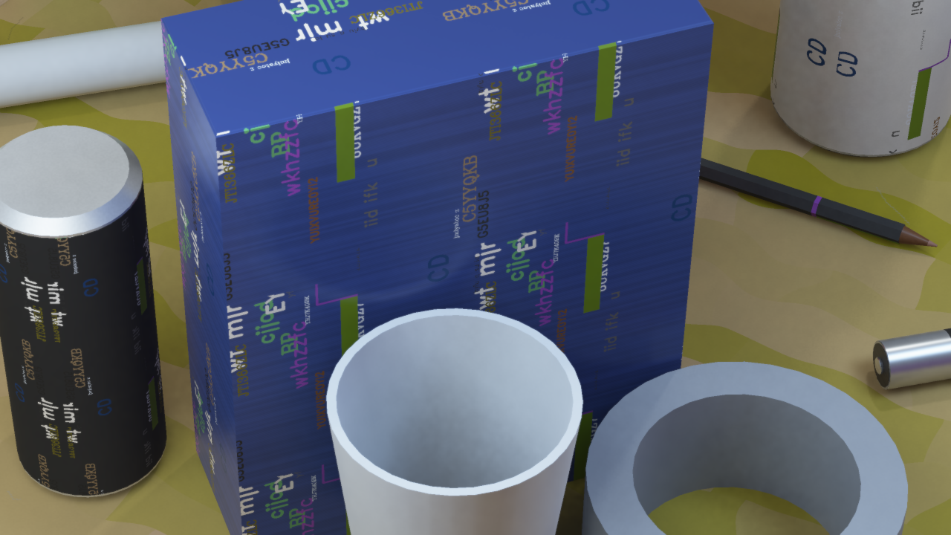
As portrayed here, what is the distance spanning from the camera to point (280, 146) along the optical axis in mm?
824

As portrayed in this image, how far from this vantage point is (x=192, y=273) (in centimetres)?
90.8

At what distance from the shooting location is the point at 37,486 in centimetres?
97.8

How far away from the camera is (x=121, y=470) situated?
0.965 metres

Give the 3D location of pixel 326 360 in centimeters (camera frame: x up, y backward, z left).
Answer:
(-3.0, -89.4, 4.8)

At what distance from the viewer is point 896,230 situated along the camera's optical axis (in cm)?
106.8

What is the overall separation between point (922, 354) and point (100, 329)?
0.989 ft

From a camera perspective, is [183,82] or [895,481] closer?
[183,82]

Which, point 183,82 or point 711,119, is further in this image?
point 711,119

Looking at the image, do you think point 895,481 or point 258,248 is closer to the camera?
point 258,248

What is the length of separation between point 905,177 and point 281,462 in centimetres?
31.4

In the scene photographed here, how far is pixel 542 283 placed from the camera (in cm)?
90.7

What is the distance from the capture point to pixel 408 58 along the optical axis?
0.839 metres

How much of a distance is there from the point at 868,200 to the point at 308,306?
0.303 m

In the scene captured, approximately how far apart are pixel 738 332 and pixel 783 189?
75mm

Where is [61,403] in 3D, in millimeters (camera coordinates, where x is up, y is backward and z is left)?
(-46, -936, 140)

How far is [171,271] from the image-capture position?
105.7 centimetres
